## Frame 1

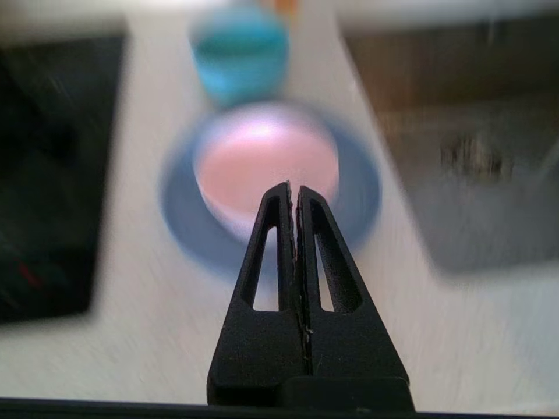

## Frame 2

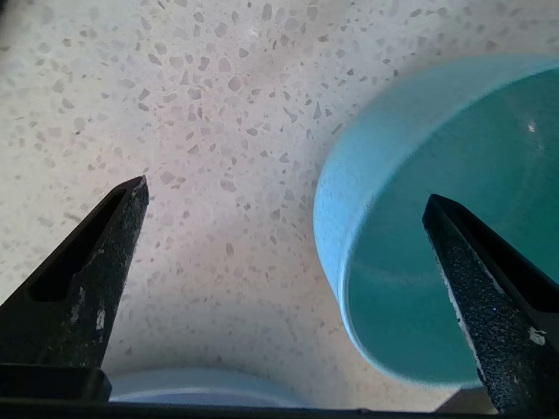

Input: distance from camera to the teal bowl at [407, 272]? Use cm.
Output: 17.5
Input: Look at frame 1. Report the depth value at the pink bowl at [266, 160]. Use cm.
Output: 34.5
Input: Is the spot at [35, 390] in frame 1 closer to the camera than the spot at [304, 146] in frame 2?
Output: no
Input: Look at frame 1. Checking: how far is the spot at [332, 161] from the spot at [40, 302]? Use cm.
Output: 27.0
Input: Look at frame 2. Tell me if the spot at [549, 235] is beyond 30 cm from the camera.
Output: no
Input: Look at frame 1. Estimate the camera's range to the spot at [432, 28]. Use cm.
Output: 56.0
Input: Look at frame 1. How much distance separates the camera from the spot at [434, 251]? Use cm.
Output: 35.0
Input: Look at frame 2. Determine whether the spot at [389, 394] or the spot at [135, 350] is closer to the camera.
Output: spot at [135, 350]
